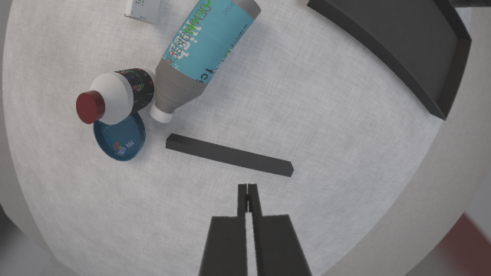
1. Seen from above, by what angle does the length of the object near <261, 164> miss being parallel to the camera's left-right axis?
15°
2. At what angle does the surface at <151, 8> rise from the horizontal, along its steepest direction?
90°
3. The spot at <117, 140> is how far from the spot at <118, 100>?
15 centimeters
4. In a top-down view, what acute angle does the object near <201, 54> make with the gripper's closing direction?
54°
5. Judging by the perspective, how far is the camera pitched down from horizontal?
67°
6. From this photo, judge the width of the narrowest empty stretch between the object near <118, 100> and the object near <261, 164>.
5 centimeters
